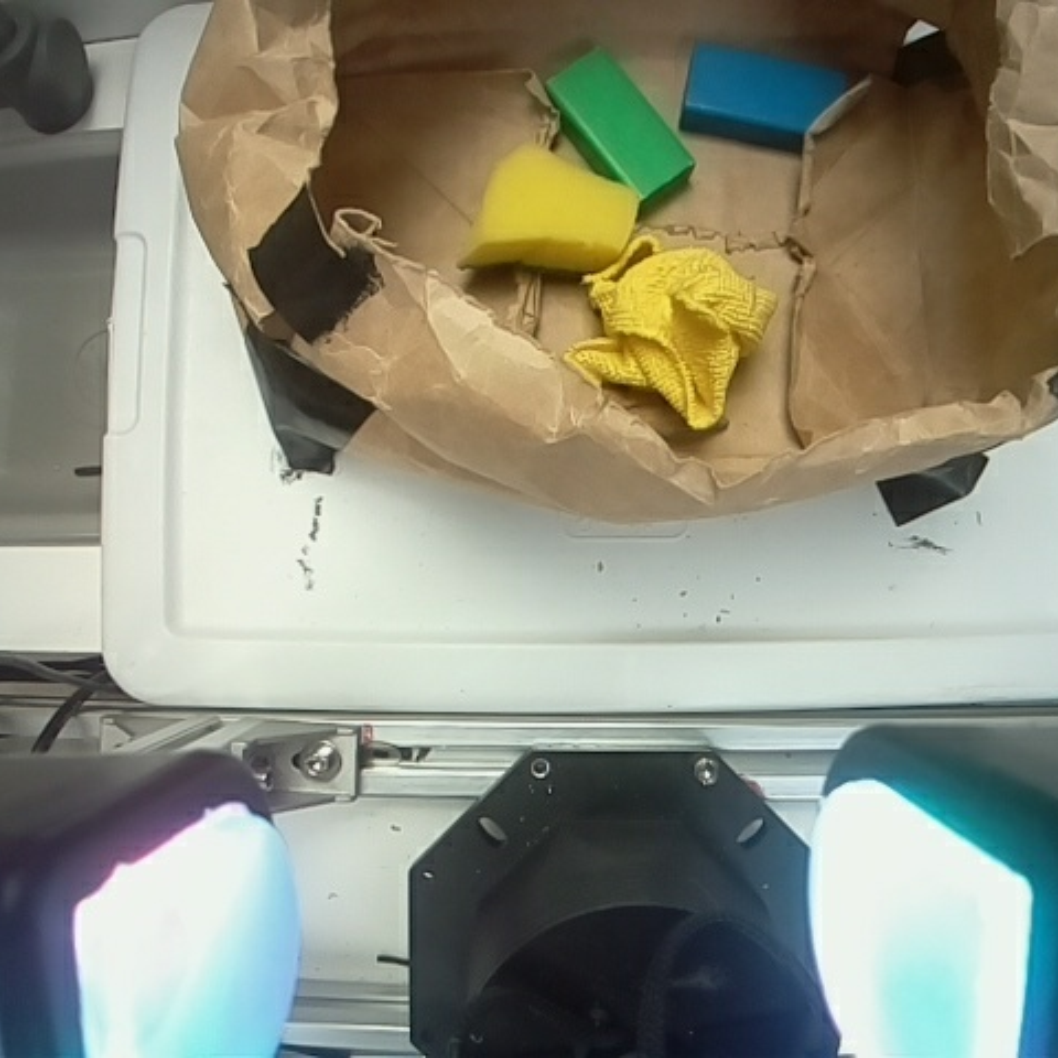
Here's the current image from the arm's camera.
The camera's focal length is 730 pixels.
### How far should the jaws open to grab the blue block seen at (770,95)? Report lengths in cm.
About 3.5 cm.

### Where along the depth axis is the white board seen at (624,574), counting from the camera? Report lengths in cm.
About 28.4 cm.

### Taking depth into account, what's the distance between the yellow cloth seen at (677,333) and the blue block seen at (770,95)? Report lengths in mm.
About 122 mm.

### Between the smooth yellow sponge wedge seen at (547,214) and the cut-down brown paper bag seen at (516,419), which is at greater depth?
The smooth yellow sponge wedge.

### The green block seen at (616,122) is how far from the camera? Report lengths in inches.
About 10.9 in.

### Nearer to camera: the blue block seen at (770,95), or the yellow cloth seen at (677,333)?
The yellow cloth.

